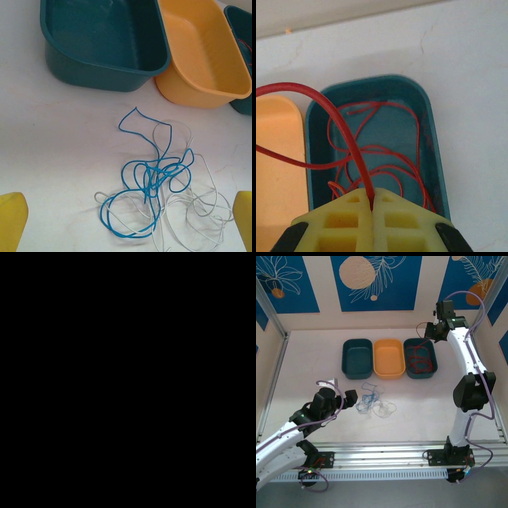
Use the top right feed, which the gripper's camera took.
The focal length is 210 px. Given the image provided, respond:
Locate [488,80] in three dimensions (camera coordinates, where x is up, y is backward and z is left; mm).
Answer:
(67, -315, -158)

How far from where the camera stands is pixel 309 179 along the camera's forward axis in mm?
255

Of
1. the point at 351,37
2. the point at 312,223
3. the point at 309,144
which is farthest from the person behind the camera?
the point at 351,37

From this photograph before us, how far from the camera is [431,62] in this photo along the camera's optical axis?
330 mm

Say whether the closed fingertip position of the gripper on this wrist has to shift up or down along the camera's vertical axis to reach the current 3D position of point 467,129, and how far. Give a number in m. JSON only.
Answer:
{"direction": "up", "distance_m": 0.029}

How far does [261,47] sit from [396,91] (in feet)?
0.90

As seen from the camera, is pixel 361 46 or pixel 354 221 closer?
pixel 354 221

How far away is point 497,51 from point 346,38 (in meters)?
0.24

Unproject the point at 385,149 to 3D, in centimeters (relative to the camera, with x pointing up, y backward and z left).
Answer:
(-3.6, -31.1, -0.4)

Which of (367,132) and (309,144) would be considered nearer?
(309,144)

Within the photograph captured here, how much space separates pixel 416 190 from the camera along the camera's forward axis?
11.75 inches

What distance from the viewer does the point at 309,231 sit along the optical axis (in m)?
0.06

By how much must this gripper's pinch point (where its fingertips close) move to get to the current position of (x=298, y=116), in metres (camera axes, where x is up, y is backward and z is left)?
(0.046, -0.178, 0.108)

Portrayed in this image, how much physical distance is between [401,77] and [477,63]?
137 mm

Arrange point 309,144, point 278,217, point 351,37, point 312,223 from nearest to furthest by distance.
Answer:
point 312,223 < point 309,144 < point 278,217 < point 351,37

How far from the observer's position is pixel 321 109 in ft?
0.95

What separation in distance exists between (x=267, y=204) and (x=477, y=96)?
367mm

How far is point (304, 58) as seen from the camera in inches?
14.07

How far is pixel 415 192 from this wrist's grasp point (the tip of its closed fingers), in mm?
220

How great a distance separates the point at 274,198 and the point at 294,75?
0.21 meters

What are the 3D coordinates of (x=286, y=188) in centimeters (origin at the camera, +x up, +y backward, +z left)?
(-10.1, -32.1, 15.3)

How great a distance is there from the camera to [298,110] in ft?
0.89

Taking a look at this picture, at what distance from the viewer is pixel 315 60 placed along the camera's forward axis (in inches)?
13.94

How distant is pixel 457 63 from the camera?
32.4cm

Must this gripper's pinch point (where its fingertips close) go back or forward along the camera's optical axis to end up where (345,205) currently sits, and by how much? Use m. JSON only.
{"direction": "back", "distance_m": 0.020}

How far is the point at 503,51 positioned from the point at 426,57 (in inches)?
4.44
